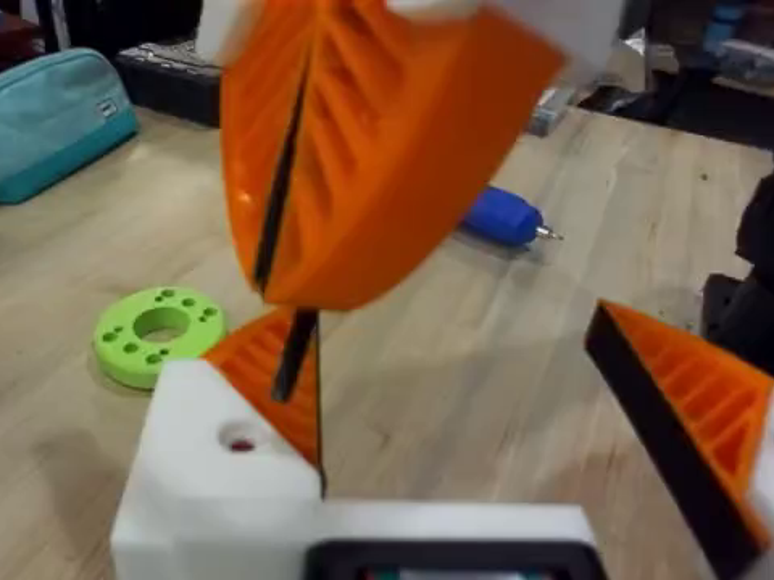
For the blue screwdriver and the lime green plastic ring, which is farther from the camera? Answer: The blue screwdriver.
